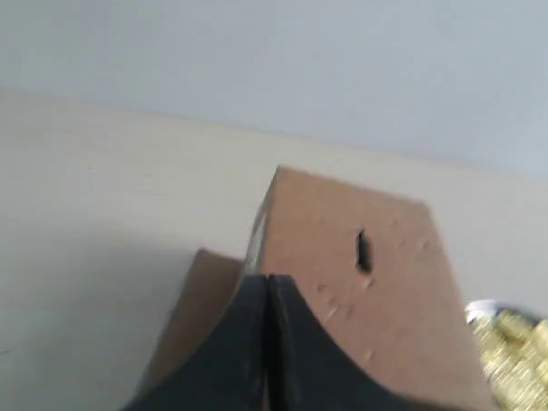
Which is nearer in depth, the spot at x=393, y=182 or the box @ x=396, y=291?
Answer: The box @ x=396, y=291
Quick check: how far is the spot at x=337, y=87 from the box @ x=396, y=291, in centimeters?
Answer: 43.1 centimeters
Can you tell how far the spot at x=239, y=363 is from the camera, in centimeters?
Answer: 7.5 centimeters
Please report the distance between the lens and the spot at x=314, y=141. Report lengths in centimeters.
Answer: 69.8 centimeters
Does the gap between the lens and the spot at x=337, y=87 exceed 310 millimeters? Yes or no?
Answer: Yes
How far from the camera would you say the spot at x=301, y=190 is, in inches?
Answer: 13.9 inches
